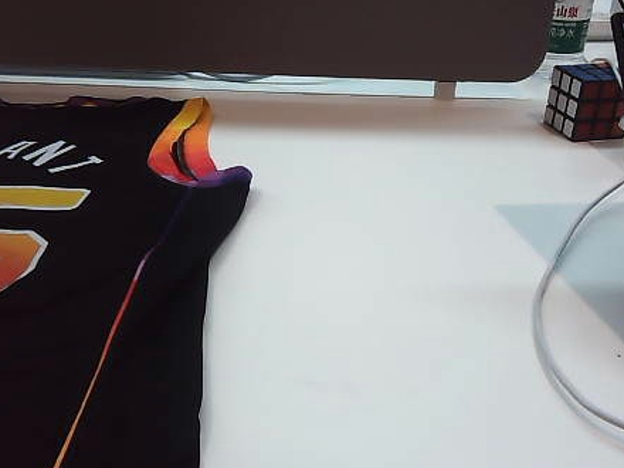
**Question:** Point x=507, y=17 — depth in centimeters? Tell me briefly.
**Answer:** Roughly 66.8 centimeters from the viewpoint.

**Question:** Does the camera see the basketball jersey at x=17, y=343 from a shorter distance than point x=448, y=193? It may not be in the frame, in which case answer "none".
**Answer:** yes

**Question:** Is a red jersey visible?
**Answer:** no

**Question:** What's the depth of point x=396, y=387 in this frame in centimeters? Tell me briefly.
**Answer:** 31.9 centimeters or so.

